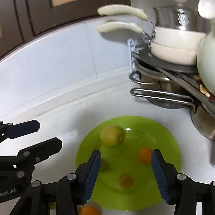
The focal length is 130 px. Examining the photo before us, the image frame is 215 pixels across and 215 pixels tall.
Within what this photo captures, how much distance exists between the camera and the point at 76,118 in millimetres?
380

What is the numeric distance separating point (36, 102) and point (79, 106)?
0.548 ft

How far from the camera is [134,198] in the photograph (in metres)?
0.176

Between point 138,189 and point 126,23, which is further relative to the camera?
point 126,23

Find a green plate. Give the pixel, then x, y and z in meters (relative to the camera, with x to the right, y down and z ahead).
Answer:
(165,141), at (0.124, 0.073, 0.246)

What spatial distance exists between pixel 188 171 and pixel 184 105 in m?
0.194

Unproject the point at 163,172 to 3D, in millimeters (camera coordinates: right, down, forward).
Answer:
(37, 45, 72)

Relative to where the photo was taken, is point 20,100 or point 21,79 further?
point 20,100

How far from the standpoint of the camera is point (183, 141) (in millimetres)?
249

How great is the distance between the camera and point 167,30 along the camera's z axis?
228mm

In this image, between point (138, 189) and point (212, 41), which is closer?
point (212, 41)

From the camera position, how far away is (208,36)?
130mm

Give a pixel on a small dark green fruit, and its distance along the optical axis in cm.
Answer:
(104, 165), 24.2 cm

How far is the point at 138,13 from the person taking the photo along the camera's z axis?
0.808 feet

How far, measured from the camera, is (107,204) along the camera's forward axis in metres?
0.174

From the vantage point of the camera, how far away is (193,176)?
18.4 cm

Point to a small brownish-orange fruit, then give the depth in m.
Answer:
[126,181], 0.193 m

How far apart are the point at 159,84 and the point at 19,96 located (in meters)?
0.459

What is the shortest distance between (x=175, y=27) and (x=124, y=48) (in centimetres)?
21.0

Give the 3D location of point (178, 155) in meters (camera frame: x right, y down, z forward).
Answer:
(0.139, 0.095, 0.210)

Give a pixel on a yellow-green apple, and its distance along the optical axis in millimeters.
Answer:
(113, 136), 256 millimeters
